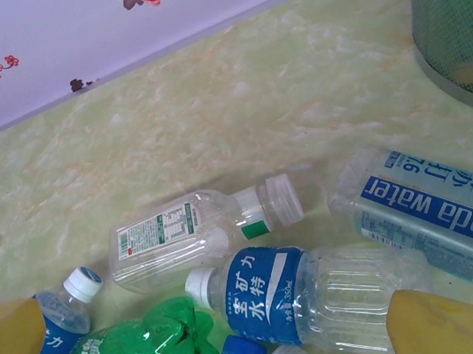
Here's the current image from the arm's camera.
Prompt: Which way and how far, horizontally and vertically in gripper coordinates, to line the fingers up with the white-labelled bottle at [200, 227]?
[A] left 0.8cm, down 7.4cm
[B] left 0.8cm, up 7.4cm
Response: [A]

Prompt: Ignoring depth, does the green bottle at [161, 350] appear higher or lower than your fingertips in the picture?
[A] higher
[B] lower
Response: [B]

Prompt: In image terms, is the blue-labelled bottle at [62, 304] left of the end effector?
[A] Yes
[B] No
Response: [A]

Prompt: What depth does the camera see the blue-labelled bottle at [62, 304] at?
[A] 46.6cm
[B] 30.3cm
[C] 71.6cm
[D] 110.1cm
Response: [B]

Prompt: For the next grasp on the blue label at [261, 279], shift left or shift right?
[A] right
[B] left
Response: [A]

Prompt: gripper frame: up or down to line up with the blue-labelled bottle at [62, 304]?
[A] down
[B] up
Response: [A]

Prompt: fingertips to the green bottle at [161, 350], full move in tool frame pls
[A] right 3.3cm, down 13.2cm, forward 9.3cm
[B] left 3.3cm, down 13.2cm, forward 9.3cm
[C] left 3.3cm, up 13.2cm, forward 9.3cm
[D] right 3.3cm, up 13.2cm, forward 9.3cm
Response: [B]

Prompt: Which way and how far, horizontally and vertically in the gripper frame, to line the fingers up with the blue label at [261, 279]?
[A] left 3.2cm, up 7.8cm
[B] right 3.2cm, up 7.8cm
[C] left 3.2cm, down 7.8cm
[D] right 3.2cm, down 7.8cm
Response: [D]

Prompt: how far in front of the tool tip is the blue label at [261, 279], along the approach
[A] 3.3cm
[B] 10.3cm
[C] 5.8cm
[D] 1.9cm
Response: [B]

